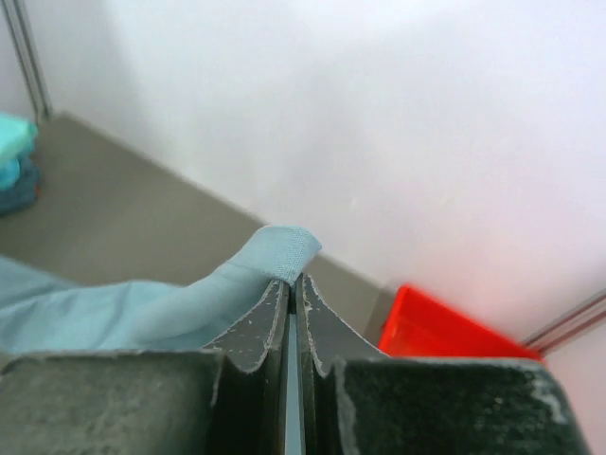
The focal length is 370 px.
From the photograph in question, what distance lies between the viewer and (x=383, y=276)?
2.529ft

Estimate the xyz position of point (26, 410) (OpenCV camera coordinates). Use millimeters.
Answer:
(-23, 15, 30)

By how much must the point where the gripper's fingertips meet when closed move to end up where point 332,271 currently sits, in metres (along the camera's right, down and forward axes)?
(0.067, 0.066, 0.634)

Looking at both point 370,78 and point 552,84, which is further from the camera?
point 370,78

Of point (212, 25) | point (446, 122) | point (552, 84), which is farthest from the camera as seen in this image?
point (212, 25)

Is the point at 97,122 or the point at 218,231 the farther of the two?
the point at 97,122

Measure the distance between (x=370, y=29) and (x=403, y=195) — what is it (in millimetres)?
265

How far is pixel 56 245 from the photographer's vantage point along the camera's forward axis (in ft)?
2.15

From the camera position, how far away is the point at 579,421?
544mm

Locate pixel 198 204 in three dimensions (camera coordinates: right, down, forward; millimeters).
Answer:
(-229, -58, 811)

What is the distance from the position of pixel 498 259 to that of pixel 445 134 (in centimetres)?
24.4

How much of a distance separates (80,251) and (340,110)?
1.698 ft

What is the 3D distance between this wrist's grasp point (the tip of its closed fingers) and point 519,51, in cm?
46.1

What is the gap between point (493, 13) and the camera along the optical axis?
43.2 centimetres

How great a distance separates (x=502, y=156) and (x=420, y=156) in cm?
11.4

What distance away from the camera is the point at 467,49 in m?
0.47

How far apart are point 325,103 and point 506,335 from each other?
0.56 m

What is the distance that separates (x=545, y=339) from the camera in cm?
66.6

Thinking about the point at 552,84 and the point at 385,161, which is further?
the point at 385,161

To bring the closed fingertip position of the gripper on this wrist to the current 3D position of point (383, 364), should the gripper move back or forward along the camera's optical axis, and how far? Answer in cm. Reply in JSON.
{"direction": "back", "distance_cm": 11.6}

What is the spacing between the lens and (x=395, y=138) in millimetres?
581

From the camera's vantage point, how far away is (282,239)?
148 mm

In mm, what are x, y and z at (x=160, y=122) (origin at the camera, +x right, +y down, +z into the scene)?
(-300, -227, 777)

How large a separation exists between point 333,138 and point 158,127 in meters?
0.40

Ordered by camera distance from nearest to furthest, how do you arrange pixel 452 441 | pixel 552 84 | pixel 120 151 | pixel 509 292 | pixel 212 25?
1. pixel 452 441
2. pixel 552 84
3. pixel 212 25
4. pixel 509 292
5. pixel 120 151

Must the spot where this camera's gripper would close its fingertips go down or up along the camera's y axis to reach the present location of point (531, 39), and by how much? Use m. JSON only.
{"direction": "up", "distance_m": 0.245}

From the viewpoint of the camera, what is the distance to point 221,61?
62.9cm
